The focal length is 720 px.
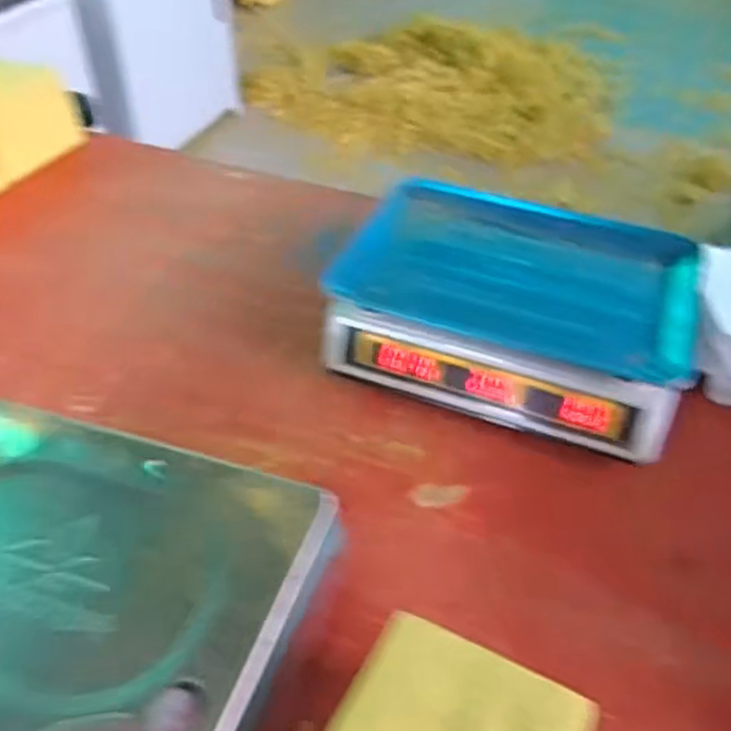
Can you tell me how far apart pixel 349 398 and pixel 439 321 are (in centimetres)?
11.4

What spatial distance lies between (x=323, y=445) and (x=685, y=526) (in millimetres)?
320

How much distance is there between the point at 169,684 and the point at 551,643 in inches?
11.18

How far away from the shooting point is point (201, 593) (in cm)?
44.5

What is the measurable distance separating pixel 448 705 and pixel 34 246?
0.77m

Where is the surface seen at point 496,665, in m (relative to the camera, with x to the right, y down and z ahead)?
(0.071, 0.163, 0.390)

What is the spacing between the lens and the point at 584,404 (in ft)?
2.04

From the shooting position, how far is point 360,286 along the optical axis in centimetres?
66.4

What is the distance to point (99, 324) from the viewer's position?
31.66 inches

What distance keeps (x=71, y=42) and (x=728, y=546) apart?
227.0cm

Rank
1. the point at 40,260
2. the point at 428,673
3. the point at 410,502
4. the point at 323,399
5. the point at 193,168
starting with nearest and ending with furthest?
1. the point at 428,673
2. the point at 410,502
3. the point at 323,399
4. the point at 40,260
5. the point at 193,168

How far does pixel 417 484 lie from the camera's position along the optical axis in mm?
642

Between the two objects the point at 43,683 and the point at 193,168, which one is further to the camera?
the point at 193,168

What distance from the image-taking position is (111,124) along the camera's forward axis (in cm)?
242.7

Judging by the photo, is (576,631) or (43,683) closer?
(43,683)

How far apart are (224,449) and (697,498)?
420 mm

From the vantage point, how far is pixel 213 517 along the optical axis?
485 millimetres

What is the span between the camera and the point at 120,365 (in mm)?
755

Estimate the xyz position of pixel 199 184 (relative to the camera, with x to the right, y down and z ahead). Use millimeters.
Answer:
(-235, -257, 1018)

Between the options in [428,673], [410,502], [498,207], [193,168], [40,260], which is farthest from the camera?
[193,168]

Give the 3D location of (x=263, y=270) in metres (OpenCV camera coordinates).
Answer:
(-0.125, -0.115, 0.875)

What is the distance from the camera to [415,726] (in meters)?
0.37

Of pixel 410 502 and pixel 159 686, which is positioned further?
pixel 410 502
